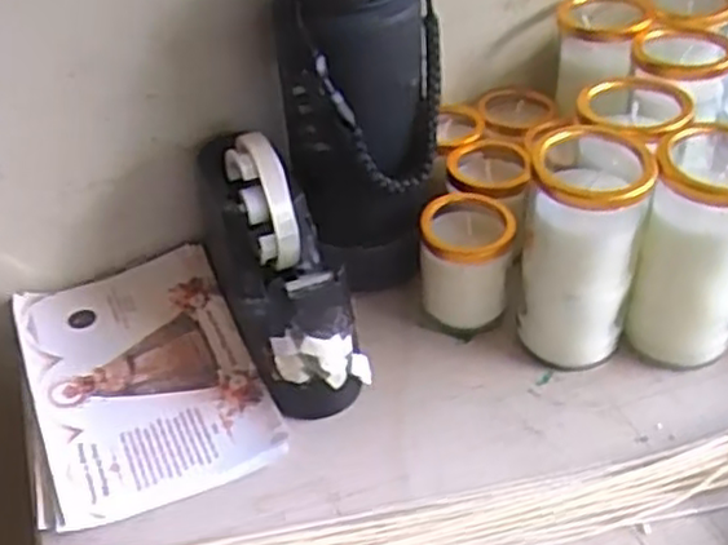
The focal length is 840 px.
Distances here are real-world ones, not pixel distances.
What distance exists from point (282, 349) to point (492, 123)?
27.6cm

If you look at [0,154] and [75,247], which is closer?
[0,154]

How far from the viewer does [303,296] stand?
0.474m

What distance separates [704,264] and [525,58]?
0.277 m

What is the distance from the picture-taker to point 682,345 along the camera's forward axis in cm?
53.9

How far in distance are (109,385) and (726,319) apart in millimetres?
399

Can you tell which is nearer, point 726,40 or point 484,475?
point 484,475

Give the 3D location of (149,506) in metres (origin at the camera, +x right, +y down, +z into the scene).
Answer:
(-0.124, 0.136, 0.488)

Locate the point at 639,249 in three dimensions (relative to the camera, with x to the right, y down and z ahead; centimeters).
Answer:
(17.0, -1.4, 52.3)

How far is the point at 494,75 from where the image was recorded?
696mm

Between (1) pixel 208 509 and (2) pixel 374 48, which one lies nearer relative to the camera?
(1) pixel 208 509

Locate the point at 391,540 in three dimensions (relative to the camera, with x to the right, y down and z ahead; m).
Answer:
(0.015, 0.146, 0.460)

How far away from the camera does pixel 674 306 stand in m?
0.524

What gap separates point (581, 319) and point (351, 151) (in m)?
0.177

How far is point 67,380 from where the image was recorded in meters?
0.564

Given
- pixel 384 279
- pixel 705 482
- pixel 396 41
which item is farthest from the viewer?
pixel 384 279

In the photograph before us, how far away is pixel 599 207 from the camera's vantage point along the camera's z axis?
467mm

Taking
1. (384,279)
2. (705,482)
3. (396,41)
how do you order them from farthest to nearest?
1. (384,279)
2. (396,41)
3. (705,482)

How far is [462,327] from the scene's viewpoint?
581 millimetres

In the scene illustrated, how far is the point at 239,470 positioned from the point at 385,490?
8.9 centimetres

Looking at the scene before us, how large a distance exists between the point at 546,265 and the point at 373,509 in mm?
179

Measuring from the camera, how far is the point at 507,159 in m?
0.649

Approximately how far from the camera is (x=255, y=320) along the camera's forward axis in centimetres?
55.1
